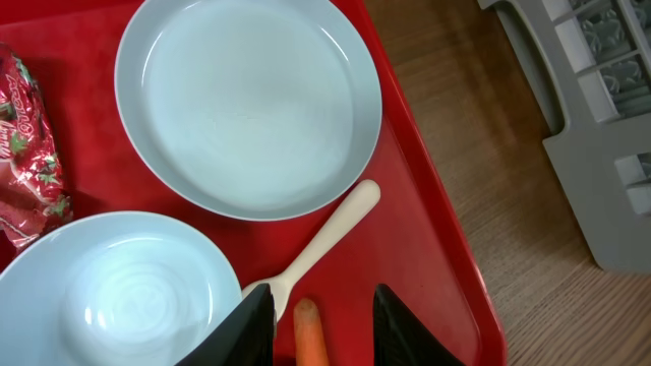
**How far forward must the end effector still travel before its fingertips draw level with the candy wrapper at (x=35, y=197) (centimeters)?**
9.4 cm.

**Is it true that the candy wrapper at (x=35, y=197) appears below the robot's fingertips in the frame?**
No.

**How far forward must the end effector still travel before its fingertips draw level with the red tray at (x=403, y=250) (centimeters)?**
15.5 cm.

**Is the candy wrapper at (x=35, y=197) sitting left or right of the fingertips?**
Left.

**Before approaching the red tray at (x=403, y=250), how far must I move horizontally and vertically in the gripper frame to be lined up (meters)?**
0.066 m to the right / 0.101 m down.

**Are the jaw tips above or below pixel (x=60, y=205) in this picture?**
Below.

